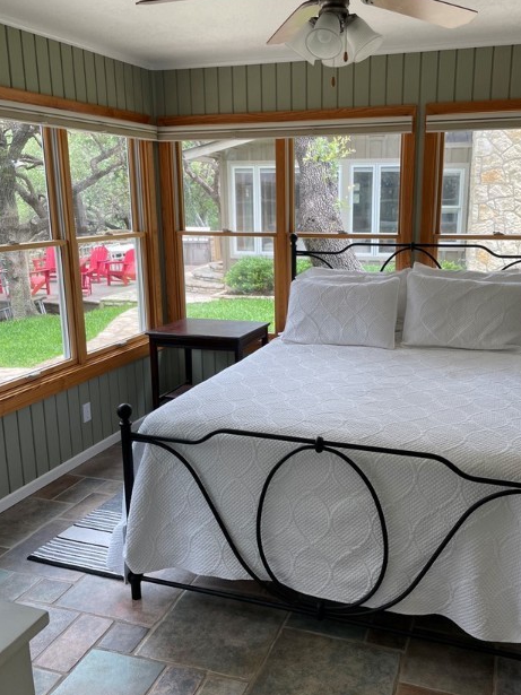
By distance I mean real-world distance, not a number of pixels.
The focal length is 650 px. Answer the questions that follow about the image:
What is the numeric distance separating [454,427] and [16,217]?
7.91 feet

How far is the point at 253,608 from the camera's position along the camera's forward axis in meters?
2.47

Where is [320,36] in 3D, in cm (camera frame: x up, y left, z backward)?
(103, -20, -215)

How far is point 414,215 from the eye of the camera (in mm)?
4008

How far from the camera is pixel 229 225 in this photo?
4.53 m

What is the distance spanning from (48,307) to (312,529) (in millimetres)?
2119

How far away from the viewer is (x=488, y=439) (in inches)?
84.0

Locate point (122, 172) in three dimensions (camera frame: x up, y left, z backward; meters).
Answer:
(1.14, 0.90, -4.26)

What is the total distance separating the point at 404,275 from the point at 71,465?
2.21 meters

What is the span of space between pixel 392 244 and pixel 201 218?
54.5 inches

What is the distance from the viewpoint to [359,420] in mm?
2317

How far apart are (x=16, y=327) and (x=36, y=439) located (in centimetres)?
62

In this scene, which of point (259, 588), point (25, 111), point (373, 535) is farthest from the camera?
point (25, 111)

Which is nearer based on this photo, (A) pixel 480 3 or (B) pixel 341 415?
(B) pixel 341 415

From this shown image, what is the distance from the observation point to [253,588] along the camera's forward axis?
2.59 metres

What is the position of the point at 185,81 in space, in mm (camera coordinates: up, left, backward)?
(1774, 496, -4347)

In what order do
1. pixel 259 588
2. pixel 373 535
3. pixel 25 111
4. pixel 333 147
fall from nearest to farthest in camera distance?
pixel 373 535 < pixel 259 588 < pixel 25 111 < pixel 333 147

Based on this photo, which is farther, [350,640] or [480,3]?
[480,3]

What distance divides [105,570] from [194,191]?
2751 mm

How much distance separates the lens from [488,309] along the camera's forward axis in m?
3.29

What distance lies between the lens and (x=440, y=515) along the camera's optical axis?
2.06m

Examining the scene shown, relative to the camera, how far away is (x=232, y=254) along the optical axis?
4552 mm

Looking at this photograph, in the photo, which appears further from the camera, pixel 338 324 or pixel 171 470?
pixel 338 324
